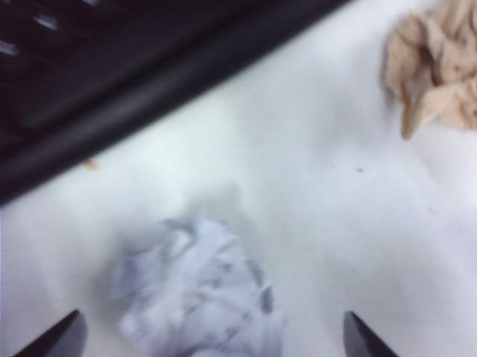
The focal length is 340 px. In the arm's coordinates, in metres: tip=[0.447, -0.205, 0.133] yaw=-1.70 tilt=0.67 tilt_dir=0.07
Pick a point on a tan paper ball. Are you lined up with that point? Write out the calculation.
Tan paper ball: at (436, 63)
Spot straight below the gripper: (216, 310)
Error right in the picture: about 0.073 m
Error up in the picture: about 0.087 m
Picture right, in the arm's axes = (cos(yaw), sin(yaw)) = (cos(-1.70), sin(-1.70)) = (-0.129, -0.992)
Picture up, in the arm's axes = (-sin(yaw), cos(yaw)) = (0.992, -0.129)
Move = error right * picture right + error up * picture up = 0.073 * (-0.129, -0.992) + 0.087 * (0.992, -0.129) = (0.077, -0.084) m
Goal = tip + move = (0.447, -0.205) + (0.077, -0.084) = (0.524, -0.289) m
Distance to move = sqrt(0.077^2 + (-0.084)^2) = 0.114 m
Lined up (within 0.02 m)? 0.114 >= 0.02, so no
